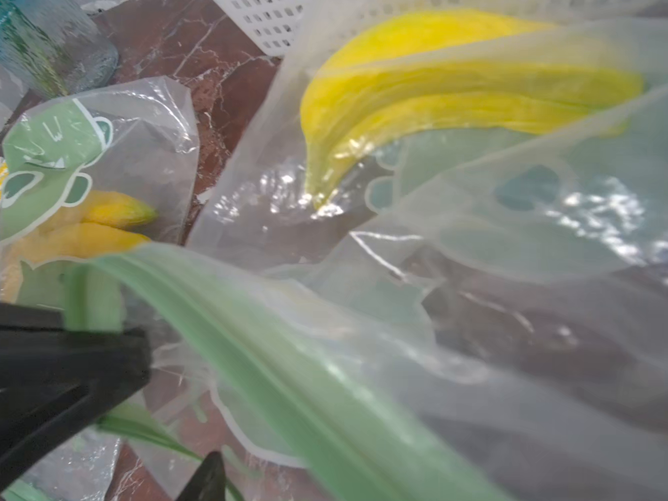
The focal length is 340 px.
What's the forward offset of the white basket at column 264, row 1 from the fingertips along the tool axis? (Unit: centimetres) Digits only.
24.7

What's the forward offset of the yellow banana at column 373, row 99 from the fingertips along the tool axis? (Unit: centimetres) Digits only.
14.0

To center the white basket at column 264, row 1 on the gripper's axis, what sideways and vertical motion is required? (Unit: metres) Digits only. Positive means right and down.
[-0.030, -0.145]

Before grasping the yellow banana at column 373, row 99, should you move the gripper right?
Yep.

